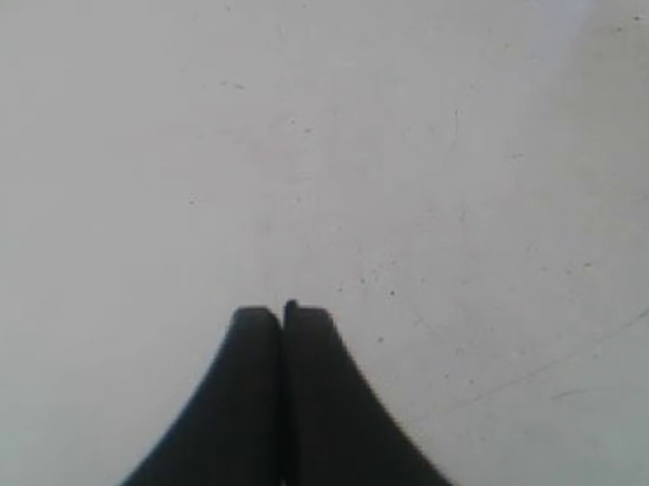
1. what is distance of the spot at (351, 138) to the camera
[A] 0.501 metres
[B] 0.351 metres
B
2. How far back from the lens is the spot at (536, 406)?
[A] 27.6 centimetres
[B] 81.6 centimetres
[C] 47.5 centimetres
A
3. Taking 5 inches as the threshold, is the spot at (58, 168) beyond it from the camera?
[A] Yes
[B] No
A
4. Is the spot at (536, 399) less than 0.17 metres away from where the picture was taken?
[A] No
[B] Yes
A
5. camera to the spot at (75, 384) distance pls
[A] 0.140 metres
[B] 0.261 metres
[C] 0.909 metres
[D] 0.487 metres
B
